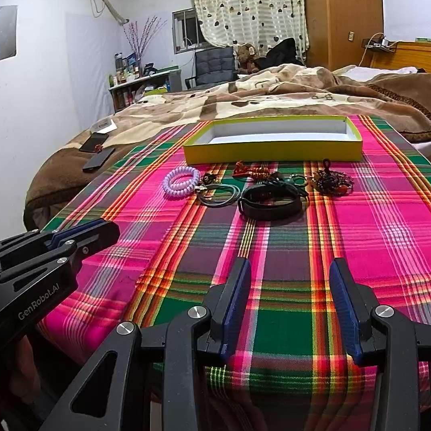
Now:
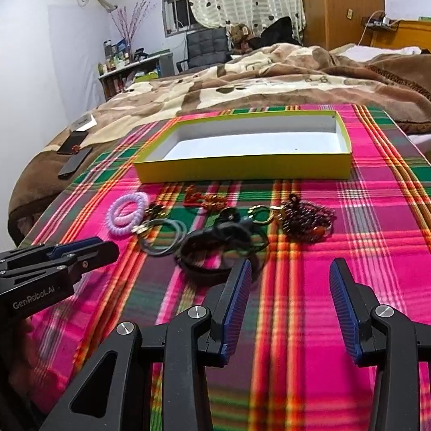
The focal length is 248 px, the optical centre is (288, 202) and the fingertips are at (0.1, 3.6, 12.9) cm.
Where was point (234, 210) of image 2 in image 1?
[279, 175]
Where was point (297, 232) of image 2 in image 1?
[328, 188]
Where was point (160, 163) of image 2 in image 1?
[208, 145]
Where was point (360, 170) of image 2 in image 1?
[368, 157]
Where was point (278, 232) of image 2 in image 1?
[313, 191]
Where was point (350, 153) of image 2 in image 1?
[360, 143]
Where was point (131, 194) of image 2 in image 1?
[184, 168]
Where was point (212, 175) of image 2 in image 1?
[252, 158]
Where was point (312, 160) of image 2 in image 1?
[331, 145]
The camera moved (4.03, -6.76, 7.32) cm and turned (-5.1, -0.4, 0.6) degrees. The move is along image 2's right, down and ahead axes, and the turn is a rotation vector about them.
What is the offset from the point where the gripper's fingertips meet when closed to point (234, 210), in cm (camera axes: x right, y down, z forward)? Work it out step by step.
Same point in image 1: (279, 175)
Lens distortion: small
Without the rotation = (279, 175) rotated by (5.1, 0.4, -0.6) degrees = (280, 152)
Disparity in y = 152 − 210 = -58 px
Pixels from centre = 152 − 202 = -50 px
Depth = (focal length × move down − pixels from centre × move ahead) / disparity = (248 × (-6.76) − (-50) × 7.32) / (-58) = (-1676.48 − (-366)) / (-58) = -1310.48 / (-58) = 22.6 cm
Right of the camera = (x − centre x) × depth / focal length = (234 − 288) × 22.6 / 248 = -4.9 cm
Down from the camera = (y − centre y) × depth / focal length = (210 − 202) × 22.6 / 248 = 0.7 cm
From the fingertips = (right, down, depth) − fingertips = (-4.9, 0.7, 22.6) − (0.1, 3.6, 12.9) = (-5.0, -2.9, 9.7) cm
Between the fingers? no
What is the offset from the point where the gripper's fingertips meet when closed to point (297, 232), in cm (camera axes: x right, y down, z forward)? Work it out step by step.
Same point in image 1: (328, 188)
Lens distortion: small
Without the rotation = (328, 188) rotated by (5.1, 0.4, -0.6) degrees = (330, 165)
Disparity in y = 165 − 232 = -67 px
Pixels from centre = 165 − 202 = -37 px
Depth = (focal length × move down − pixels from centre × move ahead) / disparity = (248 × (-6.76) − (-37) × 7.32) / (-67) = (-1676.48 − (-270.84)) / (-67) = -1405.64 / (-67) = 21.0 cm
Right of the camera = (x − centre x) × depth / focal length = (297 − 288) × 21.0 / 248 = 0.8 cm
Down from the camera = (y − centre y) × depth / focal length = (232 − 202) × 21.0 / 248 = 2.5 cm
From the fingertips = (right, down, depth) − fingertips = (0.8, 2.5, 21.0) − (0.1, 3.6, 12.9) = (0.7, -1.1, 8.1) cm
Between the fingers? no
